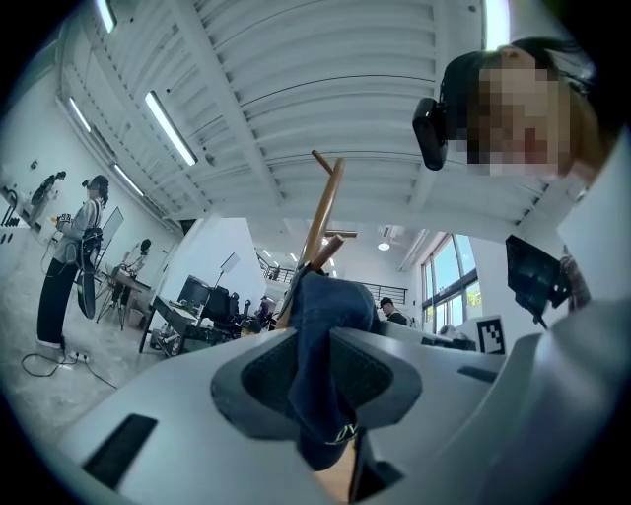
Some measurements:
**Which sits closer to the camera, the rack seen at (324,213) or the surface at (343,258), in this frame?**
the rack seen at (324,213)

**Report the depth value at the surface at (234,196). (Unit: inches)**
100.4 inches

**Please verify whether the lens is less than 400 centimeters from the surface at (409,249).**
no

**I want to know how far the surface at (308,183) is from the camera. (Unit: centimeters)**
196.1 centimeters

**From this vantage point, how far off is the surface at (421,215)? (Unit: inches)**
63.9 inches

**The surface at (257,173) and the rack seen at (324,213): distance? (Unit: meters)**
1.893 meters

